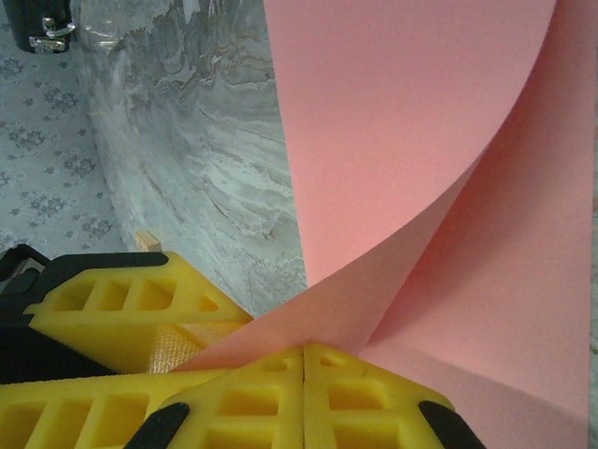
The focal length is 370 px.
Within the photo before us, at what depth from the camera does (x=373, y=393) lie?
7.1 cm

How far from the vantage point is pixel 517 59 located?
0.073m

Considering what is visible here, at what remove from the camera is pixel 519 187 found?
79 mm

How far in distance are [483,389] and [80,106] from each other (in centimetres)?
73.1

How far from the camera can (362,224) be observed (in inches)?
4.90

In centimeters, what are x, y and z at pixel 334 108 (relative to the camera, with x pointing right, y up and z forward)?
(1.1, 3.8, 12.0)

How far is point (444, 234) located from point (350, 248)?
0.133 ft

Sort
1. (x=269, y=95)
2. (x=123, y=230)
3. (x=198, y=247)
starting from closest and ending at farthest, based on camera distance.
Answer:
(x=269, y=95), (x=198, y=247), (x=123, y=230)

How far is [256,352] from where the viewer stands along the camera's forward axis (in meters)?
0.088

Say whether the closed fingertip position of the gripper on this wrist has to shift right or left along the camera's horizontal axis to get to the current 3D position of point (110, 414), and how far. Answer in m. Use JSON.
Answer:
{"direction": "left", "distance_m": 0.042}

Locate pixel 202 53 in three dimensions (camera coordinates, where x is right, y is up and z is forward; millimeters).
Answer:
(-52, 91, 192)

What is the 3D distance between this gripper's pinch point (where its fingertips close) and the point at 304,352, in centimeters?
0.9

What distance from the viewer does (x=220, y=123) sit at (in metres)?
0.196

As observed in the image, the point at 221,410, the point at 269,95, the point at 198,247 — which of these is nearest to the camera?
the point at 221,410

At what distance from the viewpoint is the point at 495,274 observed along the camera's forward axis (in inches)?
3.51

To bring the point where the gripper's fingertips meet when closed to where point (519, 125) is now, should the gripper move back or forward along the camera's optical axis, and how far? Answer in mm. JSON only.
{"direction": "back", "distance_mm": 17}

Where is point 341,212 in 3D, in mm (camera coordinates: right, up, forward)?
(15, 4, 132)

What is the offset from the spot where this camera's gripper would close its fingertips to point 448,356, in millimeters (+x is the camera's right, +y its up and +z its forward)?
(43, -4, 14)

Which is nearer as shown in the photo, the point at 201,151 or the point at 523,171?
the point at 523,171

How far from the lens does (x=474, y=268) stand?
93mm

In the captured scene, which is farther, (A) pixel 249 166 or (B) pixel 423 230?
(A) pixel 249 166

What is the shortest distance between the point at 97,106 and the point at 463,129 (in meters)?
0.555

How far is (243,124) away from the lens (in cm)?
17.5

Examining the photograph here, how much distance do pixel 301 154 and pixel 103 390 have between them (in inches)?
3.93

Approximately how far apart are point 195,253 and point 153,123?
113 mm

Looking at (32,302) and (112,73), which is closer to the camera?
(32,302)

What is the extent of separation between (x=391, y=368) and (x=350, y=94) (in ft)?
0.312
